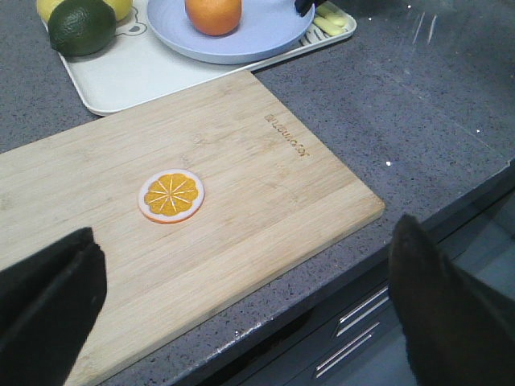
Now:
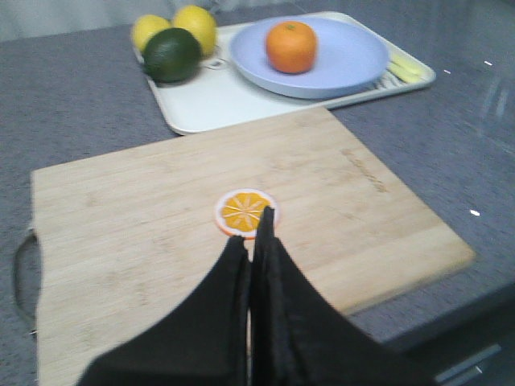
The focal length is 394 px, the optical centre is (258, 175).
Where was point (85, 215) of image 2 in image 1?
[3, 217]
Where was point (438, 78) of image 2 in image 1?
[362, 27]
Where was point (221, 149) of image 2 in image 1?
[142, 128]
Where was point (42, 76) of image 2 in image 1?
out of view
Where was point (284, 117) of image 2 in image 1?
[206, 86]
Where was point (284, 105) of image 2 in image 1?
[207, 73]
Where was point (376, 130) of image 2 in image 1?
[300, 89]
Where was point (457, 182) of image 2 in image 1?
[375, 136]
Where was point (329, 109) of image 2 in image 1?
[254, 72]
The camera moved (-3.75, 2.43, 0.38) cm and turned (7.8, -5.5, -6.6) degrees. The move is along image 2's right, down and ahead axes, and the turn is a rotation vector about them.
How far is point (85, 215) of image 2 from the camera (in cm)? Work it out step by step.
In image 1: (3, 217)
Lens distortion: small
With the camera's turn undone = (3, 217) rotated by (-7.8, 5.5, 6.6) degrees = (44, 242)
Disparity in x = 44 − 85 = -41 px
Pixels from centre = 44 − 258 = -214 px
Depth = (focal length × move right − pixels from centre × move ahead) / disparity = (394 × (-3.75) − (-214) × 0.38) / (-41) = (-1477.5 − (-81.32)) / (-41) = -1396.18 / (-41) = 34.1 cm
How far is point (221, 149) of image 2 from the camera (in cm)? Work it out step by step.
In image 1: (142, 128)
Lens distortion: small
With the camera's turn undone = (142, 128) rotated by (-7.8, 5.5, 6.6) degrees = (186, 172)
Disparity in x = 186 − 221 = -35 px
Pixels from centre = 186 − 258 = -72 px
Depth = (focal length × move right − pixels from centre × move ahead) / disparity = (394 × (-3.75) − (-72) × 0.38) / (-35) = (-1477.5 − (-27.36)) / (-35) = -1450.14 / (-35) = 41.4 cm
